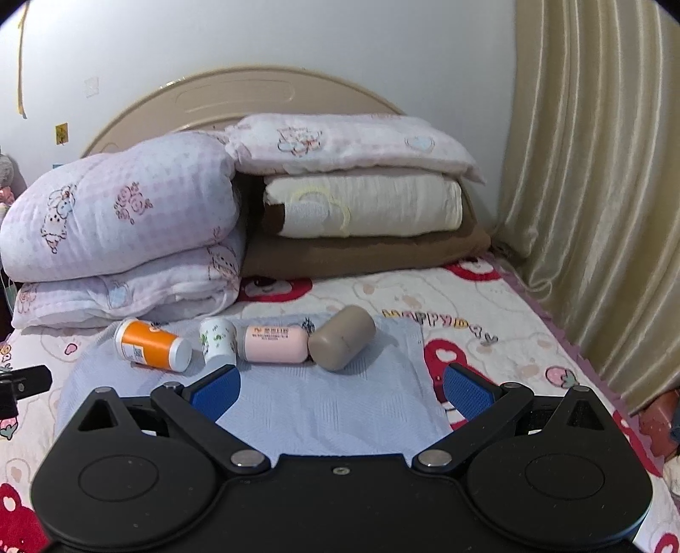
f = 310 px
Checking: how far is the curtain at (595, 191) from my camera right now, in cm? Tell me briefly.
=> From where the picture was taken, the curtain at (595, 191) is about 71.2 centimetres away.
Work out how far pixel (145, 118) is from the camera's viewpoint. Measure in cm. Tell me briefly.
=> Pixel (145, 118) sits 81.8 centimetres from the camera.
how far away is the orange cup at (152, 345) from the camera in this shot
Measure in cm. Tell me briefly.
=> The orange cup at (152, 345) appears at a camera distance of 47.5 centimetres.
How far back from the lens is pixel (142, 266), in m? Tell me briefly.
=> Pixel (142, 266) sits 0.587 metres from the camera.
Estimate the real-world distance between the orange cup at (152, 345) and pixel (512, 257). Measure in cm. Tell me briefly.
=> The distance of the orange cup at (152, 345) from pixel (512, 257) is about 134.8 centimetres.
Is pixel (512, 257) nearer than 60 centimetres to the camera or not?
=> no
